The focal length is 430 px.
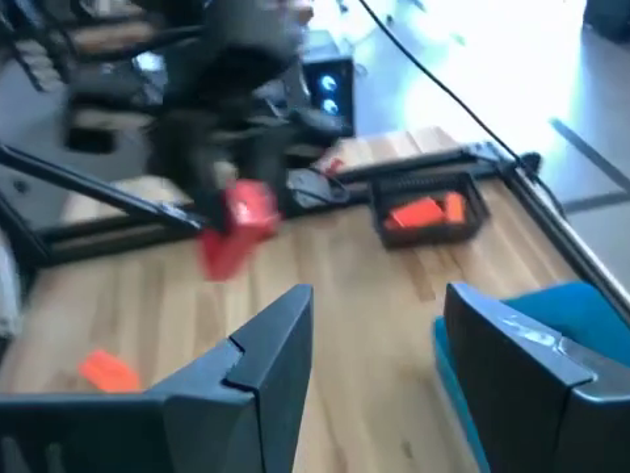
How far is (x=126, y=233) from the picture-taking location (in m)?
0.685

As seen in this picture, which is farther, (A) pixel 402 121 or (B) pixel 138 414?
(A) pixel 402 121

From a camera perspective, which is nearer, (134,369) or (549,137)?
(134,369)

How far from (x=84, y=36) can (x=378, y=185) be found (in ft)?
4.271

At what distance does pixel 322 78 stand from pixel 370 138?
4.579 feet

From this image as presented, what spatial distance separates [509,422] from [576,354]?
0.017 metres

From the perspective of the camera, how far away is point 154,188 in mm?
783

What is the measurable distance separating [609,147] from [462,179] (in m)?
1.978

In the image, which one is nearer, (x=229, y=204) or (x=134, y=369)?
(x=229, y=204)

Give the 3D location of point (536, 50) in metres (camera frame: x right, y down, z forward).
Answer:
(1.641, -1.380, 3.029)

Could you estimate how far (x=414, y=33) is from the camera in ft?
11.503

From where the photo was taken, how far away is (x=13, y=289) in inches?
23.44

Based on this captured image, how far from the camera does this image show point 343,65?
6.772ft

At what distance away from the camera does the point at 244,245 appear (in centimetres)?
26.9

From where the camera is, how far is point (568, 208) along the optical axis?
1.791 metres

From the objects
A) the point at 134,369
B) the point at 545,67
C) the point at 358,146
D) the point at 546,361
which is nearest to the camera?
the point at 546,361

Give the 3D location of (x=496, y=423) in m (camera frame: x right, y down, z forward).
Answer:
(0.034, 0.035, 0.077)

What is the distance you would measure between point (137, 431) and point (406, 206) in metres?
0.633

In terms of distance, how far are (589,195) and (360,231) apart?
1.693 m

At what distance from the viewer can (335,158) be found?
0.770 m

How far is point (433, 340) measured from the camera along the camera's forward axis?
0.432m

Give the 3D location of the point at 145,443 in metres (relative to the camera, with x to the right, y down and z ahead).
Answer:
(-0.014, 0.017, 0.037)

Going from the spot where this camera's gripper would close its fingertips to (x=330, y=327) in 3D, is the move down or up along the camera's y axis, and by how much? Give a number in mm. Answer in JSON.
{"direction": "down", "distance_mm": 93}

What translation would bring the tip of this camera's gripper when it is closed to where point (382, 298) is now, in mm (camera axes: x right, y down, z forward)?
(68, 61, 435)

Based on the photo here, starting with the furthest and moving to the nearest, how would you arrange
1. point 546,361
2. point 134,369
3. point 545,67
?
point 545,67, point 134,369, point 546,361

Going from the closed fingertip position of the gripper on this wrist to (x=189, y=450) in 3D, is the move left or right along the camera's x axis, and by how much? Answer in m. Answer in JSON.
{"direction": "left", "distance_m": 0.031}

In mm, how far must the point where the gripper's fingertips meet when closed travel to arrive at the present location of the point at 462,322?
21
